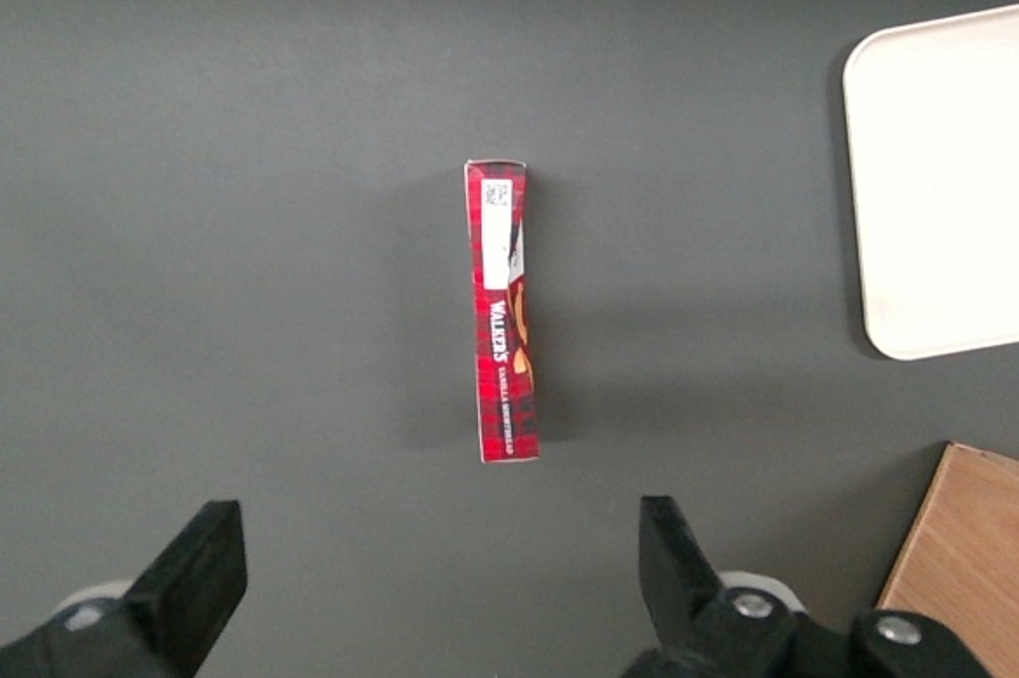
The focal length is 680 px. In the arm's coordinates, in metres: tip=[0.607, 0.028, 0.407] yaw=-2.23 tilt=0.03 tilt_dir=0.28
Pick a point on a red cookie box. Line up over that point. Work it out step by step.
Red cookie box: pixel (505, 314)
Spot straight below the gripper: (476, 294)
Error right in the image ~ 0.020 m
Error up in the image ~ -0.015 m
Image right, in the arm's axes = (cos(yaw), sin(yaw)) = (cos(-2.23), sin(-2.23)) = (-0.612, -0.790)
Image up, in the arm's axes = (-sin(yaw), cos(yaw)) = (0.790, -0.612)
Move = error right * image right + error up * image up = 0.020 * (-0.612, -0.790) + (-0.015) * (0.790, -0.612) = (-0.024, -0.007) m
New position = tip + move = (0.607, 0.028) + (-0.024, -0.007) = (0.583, 0.021) m
Distance to move = sqrt((-0.024)**2 + (-0.007)**2) = 0.025 m
Already lined up (within 0.02 m)? 0.025 >= 0.02, so no
